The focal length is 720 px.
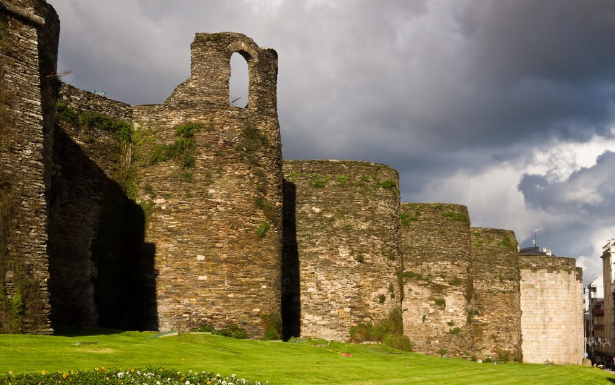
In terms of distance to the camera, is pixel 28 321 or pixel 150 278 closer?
pixel 28 321

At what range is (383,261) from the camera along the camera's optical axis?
1316 inches

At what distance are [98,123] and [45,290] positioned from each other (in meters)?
9.12

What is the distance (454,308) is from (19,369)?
90.5ft

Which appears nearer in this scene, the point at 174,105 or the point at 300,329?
the point at 174,105

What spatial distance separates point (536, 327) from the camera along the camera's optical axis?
4697 cm

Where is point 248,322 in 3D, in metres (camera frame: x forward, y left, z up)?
(25.54, 2.08, -4.63)

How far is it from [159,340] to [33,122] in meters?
7.33

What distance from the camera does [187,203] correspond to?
25.8 meters

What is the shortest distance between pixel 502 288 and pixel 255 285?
2167 centimetres

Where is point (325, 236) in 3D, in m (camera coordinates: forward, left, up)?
(32.97, -0.82, -2.01)

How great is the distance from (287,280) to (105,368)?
59.0 ft

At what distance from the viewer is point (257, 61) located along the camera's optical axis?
1121 inches

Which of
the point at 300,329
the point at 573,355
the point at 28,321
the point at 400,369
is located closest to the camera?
the point at 28,321

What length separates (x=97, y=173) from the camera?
84.1ft

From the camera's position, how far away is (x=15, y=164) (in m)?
18.8

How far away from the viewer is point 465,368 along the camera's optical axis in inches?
1143

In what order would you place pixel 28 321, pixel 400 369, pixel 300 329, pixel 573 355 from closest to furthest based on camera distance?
1. pixel 28 321
2. pixel 400 369
3. pixel 300 329
4. pixel 573 355

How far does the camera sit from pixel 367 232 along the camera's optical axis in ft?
109

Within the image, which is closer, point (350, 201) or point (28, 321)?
point (28, 321)

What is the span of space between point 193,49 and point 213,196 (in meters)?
5.97

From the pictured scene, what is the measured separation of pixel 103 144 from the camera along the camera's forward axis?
26.1m

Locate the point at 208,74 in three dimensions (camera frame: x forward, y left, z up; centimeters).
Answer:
(2753, 381, 452)
